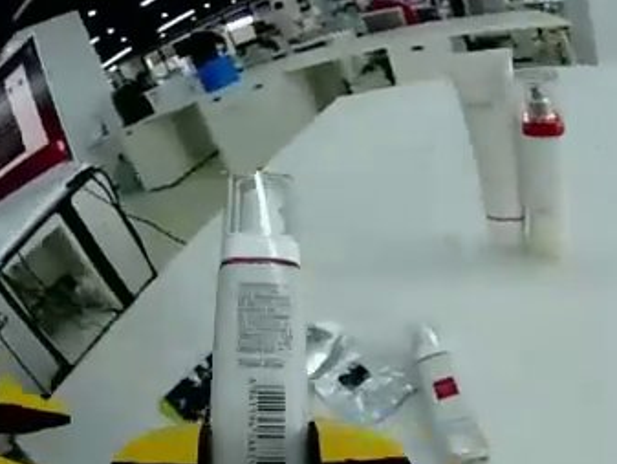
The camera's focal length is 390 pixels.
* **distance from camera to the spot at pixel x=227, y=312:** 0.4ft
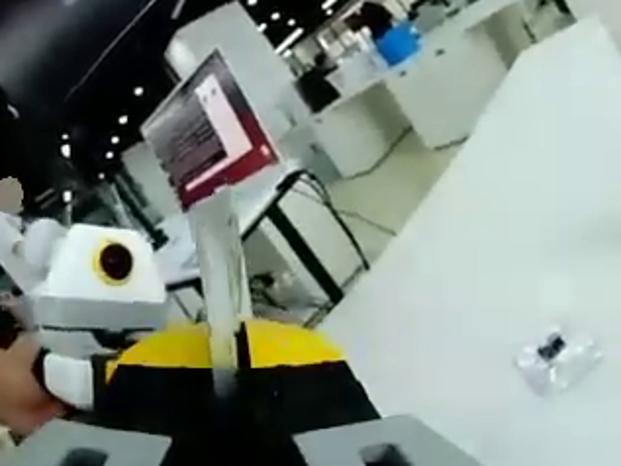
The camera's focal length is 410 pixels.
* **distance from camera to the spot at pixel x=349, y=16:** 15.4ft
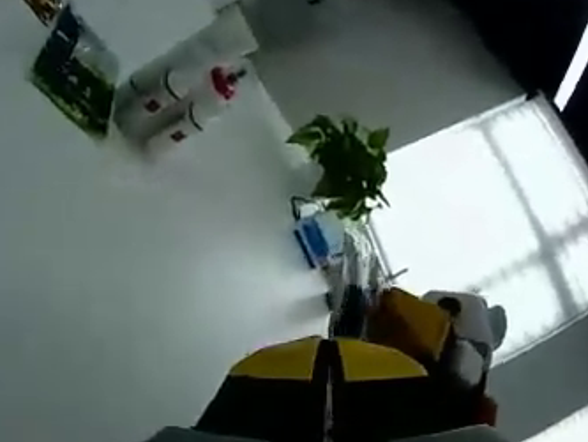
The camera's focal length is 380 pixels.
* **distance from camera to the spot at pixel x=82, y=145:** 1.0ft
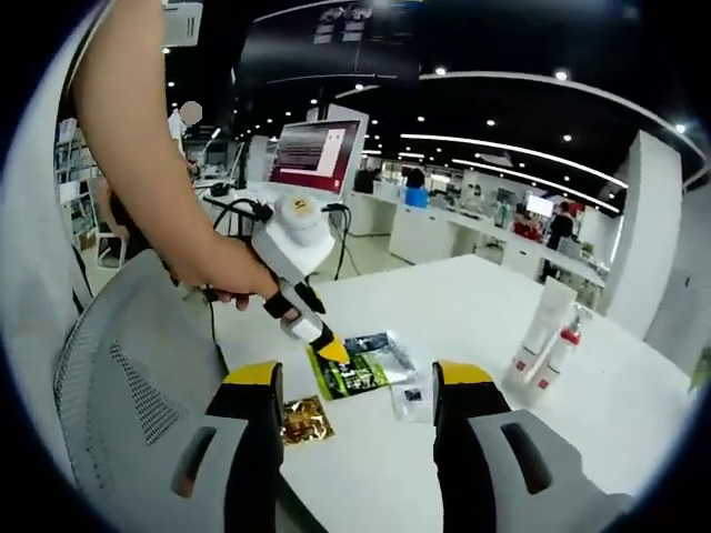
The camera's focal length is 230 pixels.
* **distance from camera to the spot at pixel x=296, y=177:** 2.2ft
